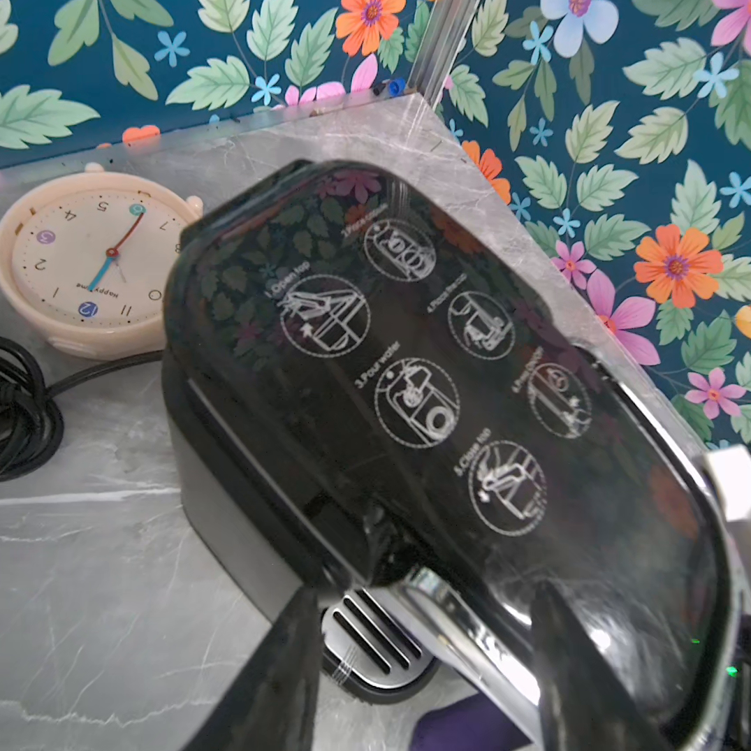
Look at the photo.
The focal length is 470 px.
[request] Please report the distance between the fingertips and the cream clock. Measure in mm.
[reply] about 331 millimetres
